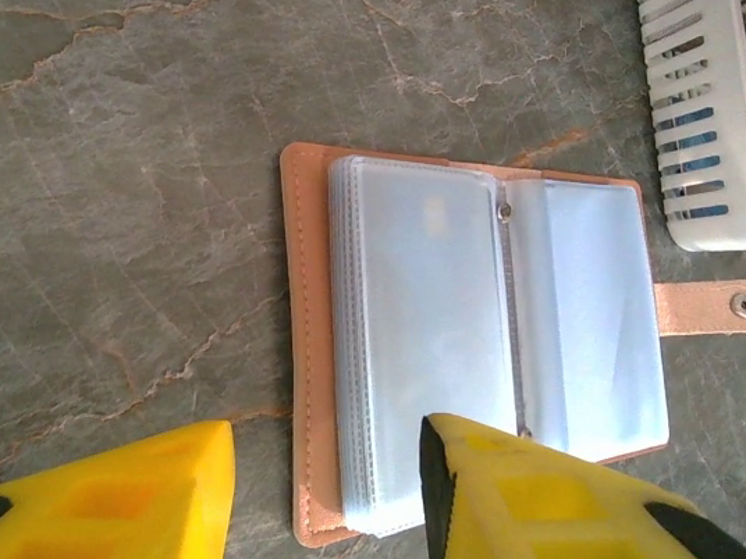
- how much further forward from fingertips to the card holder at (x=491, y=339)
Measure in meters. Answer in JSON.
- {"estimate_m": 0.066}
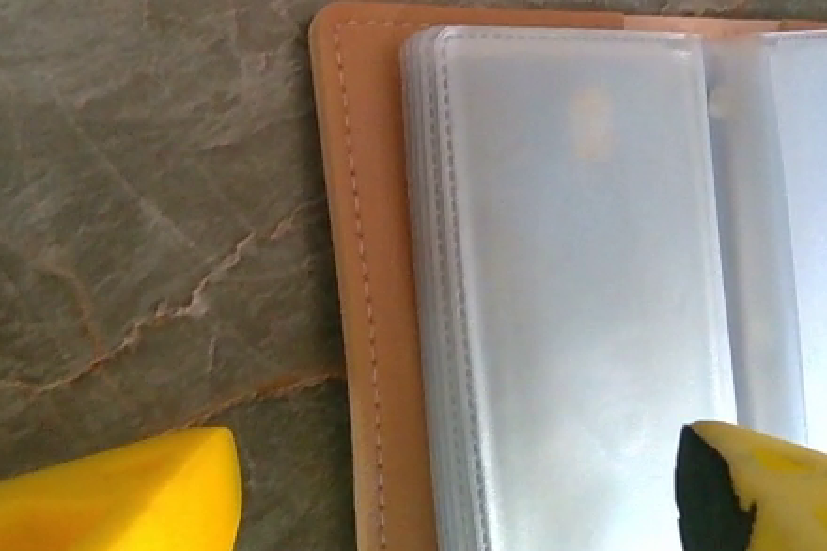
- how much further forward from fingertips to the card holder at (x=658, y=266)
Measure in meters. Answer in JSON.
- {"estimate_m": 0.038}
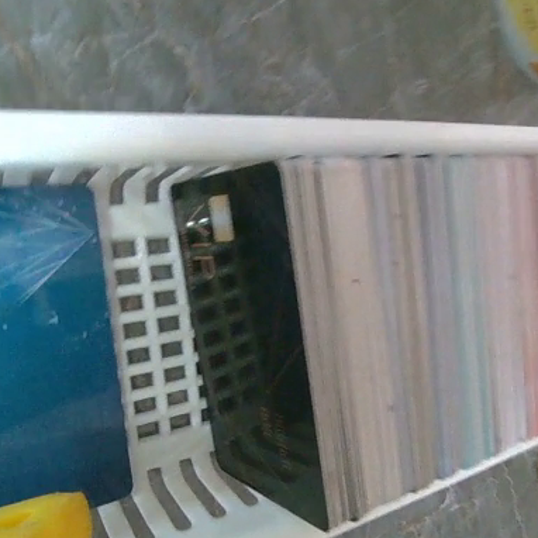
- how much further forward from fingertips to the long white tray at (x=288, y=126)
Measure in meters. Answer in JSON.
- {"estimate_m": 0.067}
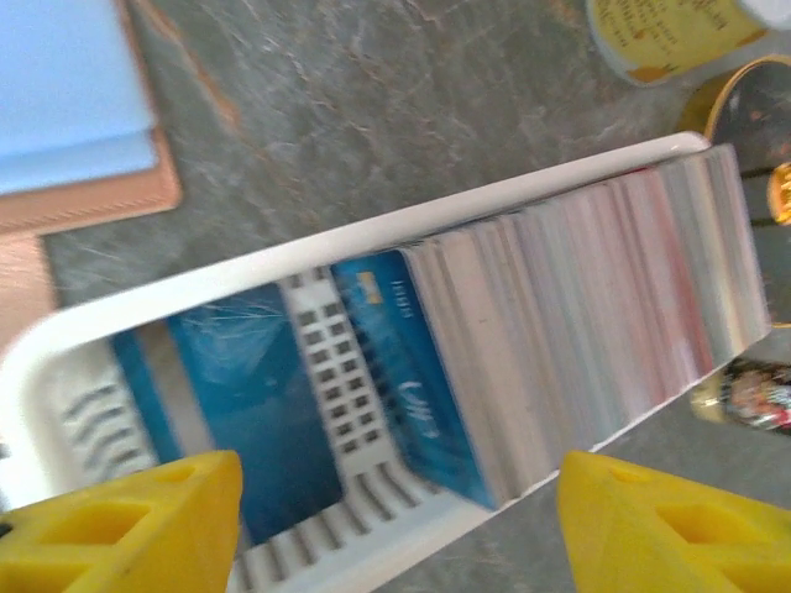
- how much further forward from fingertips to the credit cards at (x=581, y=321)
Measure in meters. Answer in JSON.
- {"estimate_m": 0.070}
